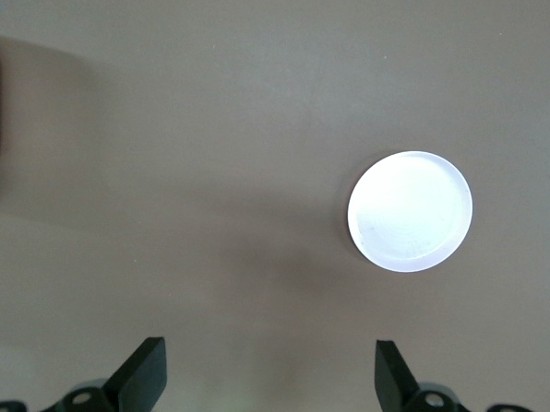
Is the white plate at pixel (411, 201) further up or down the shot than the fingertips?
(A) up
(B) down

(A)

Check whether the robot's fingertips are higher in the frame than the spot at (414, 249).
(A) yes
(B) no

(B)

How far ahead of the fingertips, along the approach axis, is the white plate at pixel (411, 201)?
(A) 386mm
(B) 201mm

(A)

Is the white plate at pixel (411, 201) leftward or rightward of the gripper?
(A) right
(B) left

(A)

